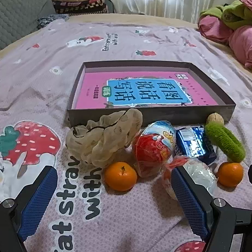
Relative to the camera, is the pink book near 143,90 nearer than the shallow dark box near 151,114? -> no
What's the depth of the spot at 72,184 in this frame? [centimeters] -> 19.2 cm
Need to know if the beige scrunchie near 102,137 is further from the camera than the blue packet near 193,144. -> no
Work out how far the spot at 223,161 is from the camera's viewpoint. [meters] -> 0.229 m
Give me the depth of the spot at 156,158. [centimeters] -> 19.2 cm
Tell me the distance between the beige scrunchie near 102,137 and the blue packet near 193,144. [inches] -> 5.1 in
